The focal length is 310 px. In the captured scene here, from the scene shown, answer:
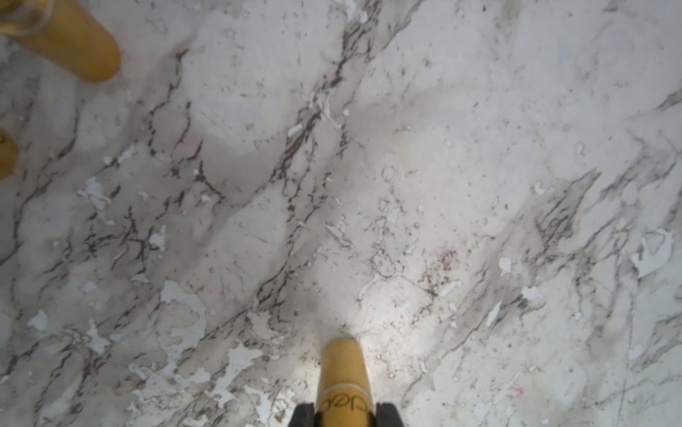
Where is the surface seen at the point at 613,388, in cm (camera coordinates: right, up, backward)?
(14.1, -8.5, -15.4)

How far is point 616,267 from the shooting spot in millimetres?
150

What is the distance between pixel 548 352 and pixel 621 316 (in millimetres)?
43

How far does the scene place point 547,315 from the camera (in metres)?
0.14

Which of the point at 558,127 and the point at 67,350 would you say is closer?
the point at 67,350

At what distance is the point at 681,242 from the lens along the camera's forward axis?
0.513ft

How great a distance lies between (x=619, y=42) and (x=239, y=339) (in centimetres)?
20.3

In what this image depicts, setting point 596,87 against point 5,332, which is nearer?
point 5,332

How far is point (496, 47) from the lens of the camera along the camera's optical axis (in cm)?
13.3

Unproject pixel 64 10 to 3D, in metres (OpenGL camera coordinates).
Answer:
(-0.071, 0.048, -0.083)

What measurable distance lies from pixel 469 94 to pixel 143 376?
0.548 feet

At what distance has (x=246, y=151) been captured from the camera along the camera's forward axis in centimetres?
11.7

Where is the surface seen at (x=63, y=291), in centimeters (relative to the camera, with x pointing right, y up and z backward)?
(-10.0, -2.6, -10.8)

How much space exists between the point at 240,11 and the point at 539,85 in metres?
0.12

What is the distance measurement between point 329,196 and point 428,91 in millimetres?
56

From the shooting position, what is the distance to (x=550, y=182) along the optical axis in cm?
14.1

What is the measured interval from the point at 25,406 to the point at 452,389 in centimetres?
17.1

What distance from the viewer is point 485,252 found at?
13.7 centimetres

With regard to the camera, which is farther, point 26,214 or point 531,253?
point 531,253

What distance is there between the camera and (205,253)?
0.380ft

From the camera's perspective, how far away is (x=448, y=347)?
5.36 inches
